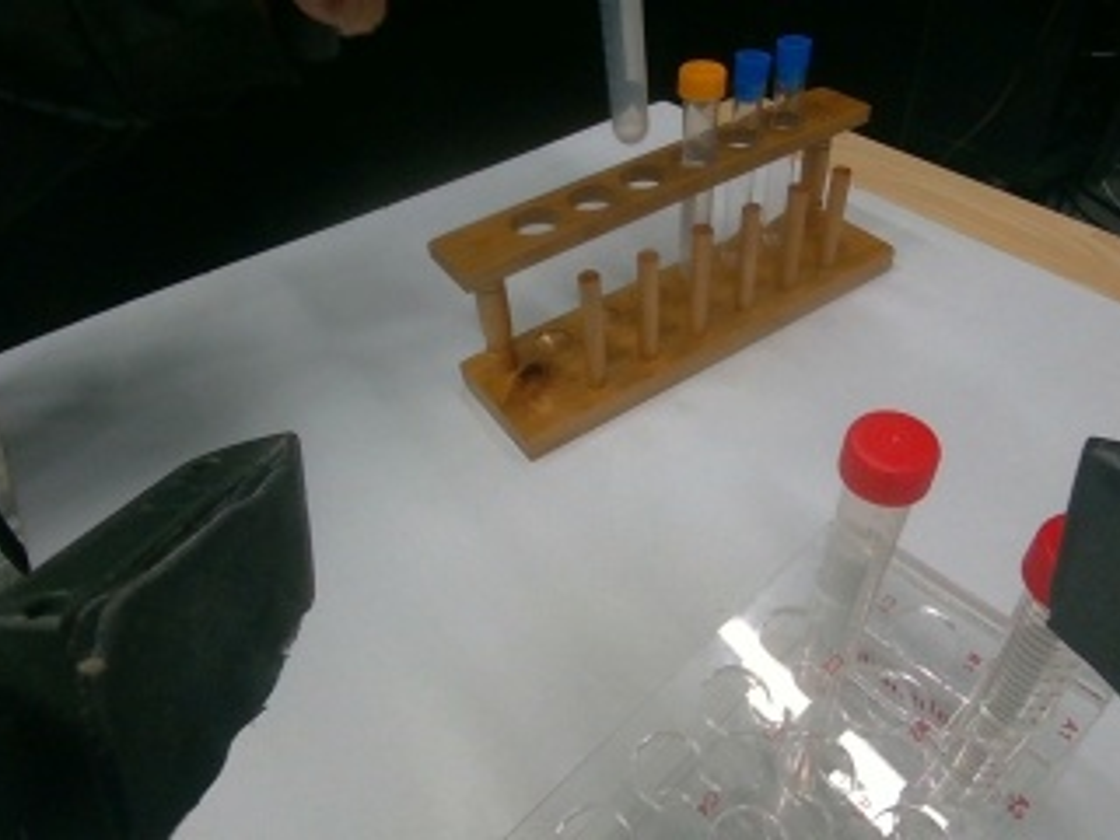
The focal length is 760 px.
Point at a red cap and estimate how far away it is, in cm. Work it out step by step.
Pixel: (894, 449)
Edges: (845, 447), (937, 470)
Span in pixels = √((937 − 845)² + (470 − 447)²) = 95 px
Real span ≈ 2.0 cm
Depth = focal length × real span ÷ span in pixels = 760 × 2.0 ÷ 95 = 16.0 cm
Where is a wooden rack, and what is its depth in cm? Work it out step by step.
Pixel: (558, 376)
Edges: (485, 347), (844, 198)
Span in pixels = √((844 − 485)² + (347 − 198)²) = 389 px
Real span ≈ 19.4 cm
Depth = focal length × real span ÷ span in pixels = 760 × 19.4 ÷ 389 = 37.9 cm
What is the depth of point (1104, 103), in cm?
149.0
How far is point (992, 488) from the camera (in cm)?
31.6
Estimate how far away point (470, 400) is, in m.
0.377
